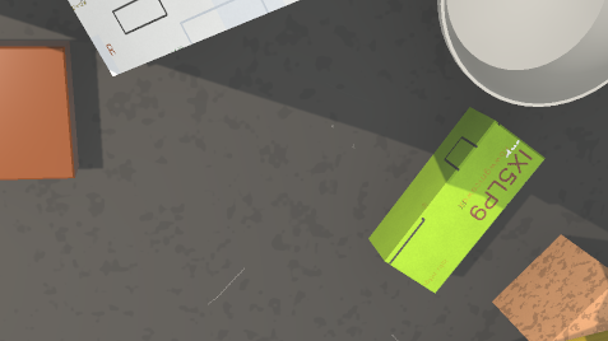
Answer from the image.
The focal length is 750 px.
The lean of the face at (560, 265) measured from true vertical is 0°.
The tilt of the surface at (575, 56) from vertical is 33°.
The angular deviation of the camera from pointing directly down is 20°.
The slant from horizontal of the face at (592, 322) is 0°.
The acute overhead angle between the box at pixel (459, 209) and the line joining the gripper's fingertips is 55°.
